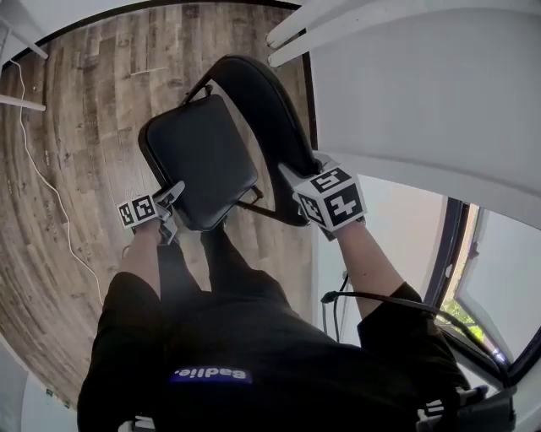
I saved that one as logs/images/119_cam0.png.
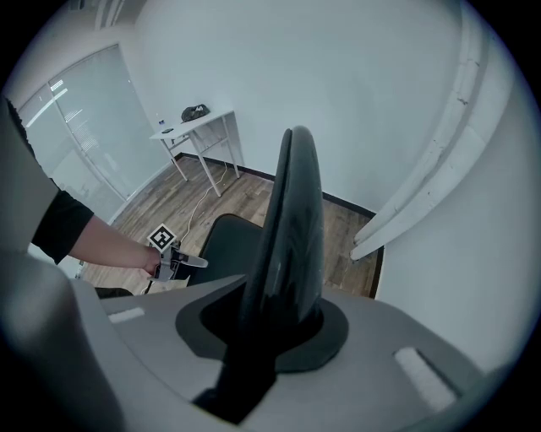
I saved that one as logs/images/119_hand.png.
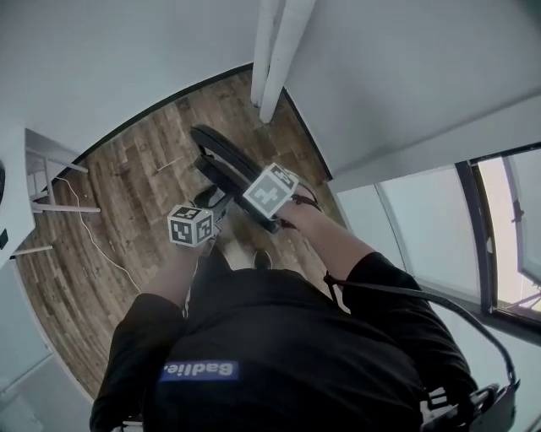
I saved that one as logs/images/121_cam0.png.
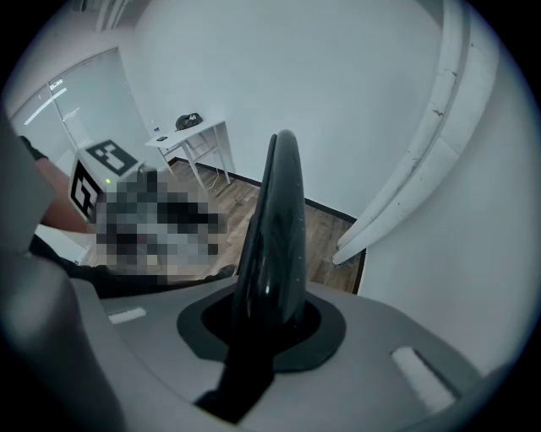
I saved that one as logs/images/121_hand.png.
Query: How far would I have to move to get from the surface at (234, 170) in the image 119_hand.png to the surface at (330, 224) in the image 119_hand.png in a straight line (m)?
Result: 1.43
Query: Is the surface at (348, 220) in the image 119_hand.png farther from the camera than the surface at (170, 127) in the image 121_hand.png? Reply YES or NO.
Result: NO.
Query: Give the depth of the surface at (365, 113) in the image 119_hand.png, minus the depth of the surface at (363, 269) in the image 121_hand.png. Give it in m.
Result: -0.28
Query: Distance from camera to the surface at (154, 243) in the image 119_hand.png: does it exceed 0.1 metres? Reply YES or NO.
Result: YES.
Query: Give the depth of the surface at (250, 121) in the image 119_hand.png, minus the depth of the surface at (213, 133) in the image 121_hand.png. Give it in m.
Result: -0.16
